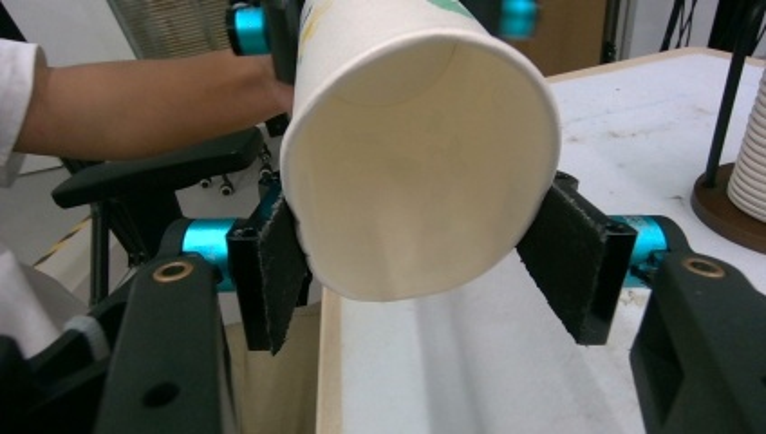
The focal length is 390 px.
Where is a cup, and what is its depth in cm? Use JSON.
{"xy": [418, 163], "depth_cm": 13.0}
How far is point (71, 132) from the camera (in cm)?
32.6
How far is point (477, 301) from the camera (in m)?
0.248
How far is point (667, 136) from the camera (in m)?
0.369
